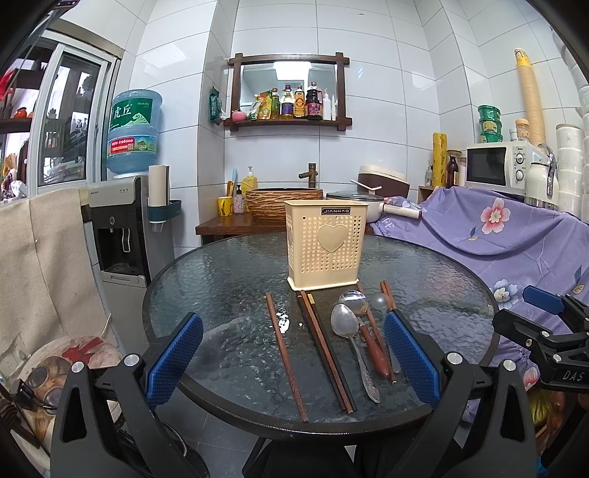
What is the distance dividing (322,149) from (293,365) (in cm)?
131.2

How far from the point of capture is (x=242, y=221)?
3.563ft

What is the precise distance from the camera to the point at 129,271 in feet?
2.67

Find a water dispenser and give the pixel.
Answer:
(122, 228)

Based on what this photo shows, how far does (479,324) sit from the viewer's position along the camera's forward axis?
0.26m

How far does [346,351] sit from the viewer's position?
252 mm

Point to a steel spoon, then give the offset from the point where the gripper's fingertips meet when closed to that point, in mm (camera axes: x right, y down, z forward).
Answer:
(346, 325), offset (70, 70, 152)

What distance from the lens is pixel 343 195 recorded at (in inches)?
38.90

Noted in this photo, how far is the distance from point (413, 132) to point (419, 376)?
1629 millimetres

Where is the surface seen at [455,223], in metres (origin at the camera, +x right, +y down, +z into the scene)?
(0.759, -0.114, 0.858)

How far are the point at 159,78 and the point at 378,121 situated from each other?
1348mm

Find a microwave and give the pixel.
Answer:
[493, 166]

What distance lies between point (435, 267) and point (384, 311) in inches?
11.53

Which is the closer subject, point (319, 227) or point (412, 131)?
point (319, 227)

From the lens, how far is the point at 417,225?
2.904ft

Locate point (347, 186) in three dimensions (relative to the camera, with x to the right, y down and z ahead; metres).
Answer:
(0.336, -0.383, 1.366)

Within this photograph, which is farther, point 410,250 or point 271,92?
point 271,92

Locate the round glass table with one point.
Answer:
(221, 279)

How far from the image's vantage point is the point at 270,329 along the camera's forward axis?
298mm

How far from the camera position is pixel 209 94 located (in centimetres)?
93.4

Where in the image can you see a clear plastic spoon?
(379,302)

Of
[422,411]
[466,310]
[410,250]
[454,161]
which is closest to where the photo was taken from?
[422,411]

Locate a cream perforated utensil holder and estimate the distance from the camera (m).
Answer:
(326, 245), 0.388 m
